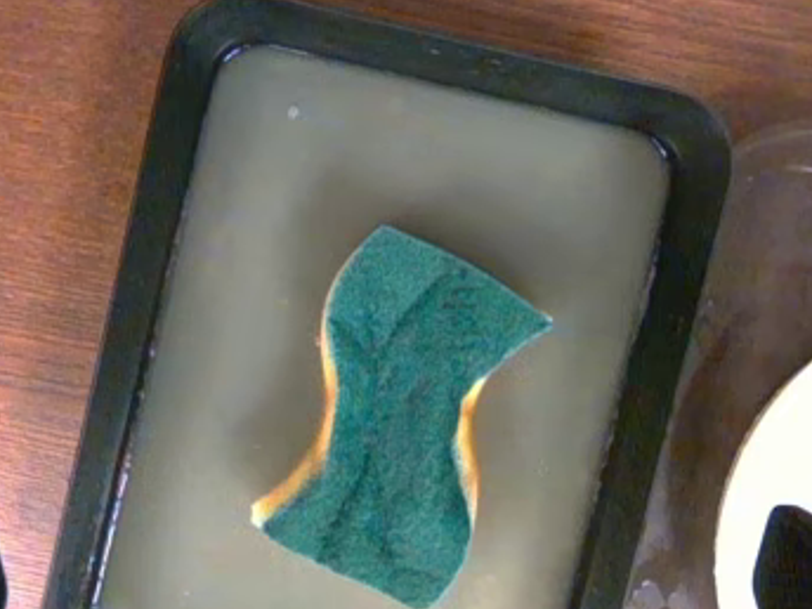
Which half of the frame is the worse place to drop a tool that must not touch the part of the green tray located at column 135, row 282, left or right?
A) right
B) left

B) left

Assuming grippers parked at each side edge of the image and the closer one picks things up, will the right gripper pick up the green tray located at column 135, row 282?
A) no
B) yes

A) no

